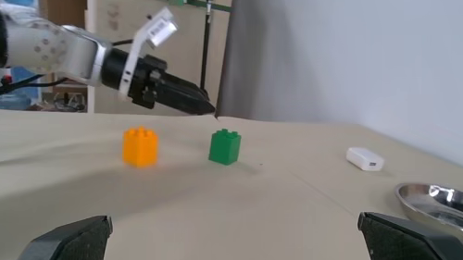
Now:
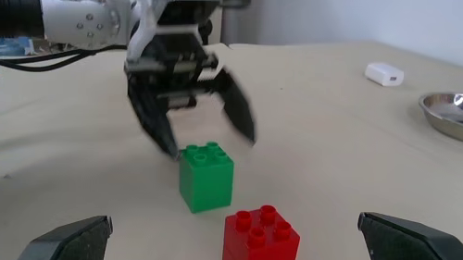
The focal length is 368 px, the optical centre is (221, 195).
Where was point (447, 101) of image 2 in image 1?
[423, 192]
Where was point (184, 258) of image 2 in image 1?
out of view
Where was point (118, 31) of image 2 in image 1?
moved
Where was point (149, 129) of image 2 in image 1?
moved
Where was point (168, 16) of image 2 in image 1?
moved
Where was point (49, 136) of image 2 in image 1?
[9, 195]
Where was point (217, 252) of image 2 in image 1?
out of view
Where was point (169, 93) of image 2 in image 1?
moved
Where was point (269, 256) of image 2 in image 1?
out of view
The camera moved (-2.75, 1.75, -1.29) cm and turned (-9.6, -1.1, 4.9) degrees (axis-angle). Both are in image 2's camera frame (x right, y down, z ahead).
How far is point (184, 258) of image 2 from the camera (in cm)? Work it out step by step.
Same point in image 1: out of view, so can't triangulate
Depth by eye: about 23.3 cm
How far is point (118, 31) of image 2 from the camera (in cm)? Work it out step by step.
Same point in image 1: it moved, so can't triangulate
Depth by eye: about 30.5 cm
